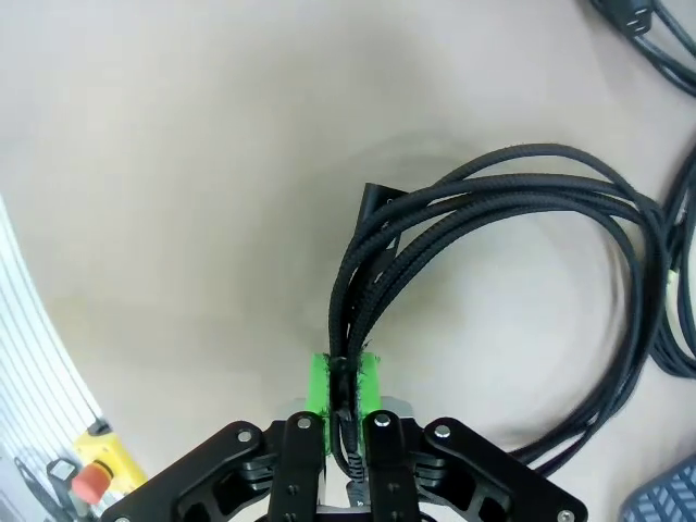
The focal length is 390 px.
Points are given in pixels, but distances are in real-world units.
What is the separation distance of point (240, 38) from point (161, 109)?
4.8 centimetres

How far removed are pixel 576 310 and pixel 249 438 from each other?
0.156 meters

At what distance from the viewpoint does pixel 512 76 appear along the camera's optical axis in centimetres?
14.1

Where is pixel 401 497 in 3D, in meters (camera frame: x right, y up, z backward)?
(0.012, -0.048, -0.073)

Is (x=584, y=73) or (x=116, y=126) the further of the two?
(x=116, y=126)

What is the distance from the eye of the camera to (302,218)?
0.165 metres

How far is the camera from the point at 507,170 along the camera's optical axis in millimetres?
152

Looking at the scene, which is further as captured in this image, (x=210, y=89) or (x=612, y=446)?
(x=612, y=446)

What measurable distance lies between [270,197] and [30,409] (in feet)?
1.767

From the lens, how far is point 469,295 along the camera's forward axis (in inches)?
6.62

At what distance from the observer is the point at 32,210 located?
0.174 metres

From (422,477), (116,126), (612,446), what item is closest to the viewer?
(422,477)

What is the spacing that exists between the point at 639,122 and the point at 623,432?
0.177m

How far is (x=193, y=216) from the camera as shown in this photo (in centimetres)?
16.8

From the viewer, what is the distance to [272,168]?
0.524 ft

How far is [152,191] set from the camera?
166 millimetres

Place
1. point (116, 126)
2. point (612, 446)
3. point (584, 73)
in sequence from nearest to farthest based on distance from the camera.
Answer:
point (584, 73)
point (116, 126)
point (612, 446)

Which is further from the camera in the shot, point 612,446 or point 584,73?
point 612,446

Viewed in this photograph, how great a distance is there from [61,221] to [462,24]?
8.71 inches

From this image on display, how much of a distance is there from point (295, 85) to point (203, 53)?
4.6 cm

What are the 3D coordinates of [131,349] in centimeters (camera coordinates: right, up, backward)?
(-11.9, -4.4, -19.1)

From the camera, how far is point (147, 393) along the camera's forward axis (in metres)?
0.198

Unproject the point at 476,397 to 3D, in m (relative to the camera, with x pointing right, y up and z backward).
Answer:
(0.064, -0.063, -0.182)
